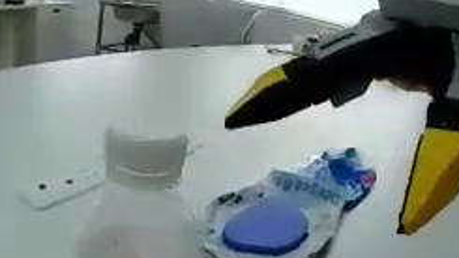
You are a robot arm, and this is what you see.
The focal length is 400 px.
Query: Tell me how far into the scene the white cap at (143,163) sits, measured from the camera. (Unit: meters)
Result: Roughly 0.141 m
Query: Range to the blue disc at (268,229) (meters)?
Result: Roughly 0.401 m
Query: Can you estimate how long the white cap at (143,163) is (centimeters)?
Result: Roughly 3.0 cm
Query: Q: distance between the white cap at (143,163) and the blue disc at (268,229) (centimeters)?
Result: Roughly 27.3 cm
